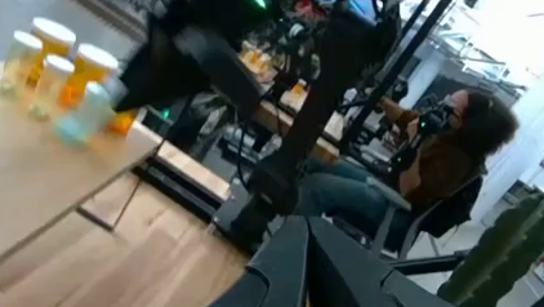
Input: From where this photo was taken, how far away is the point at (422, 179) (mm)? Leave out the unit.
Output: 1816
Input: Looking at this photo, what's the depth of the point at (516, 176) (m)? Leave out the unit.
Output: 4.769
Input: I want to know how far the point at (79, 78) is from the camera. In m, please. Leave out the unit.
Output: 0.457
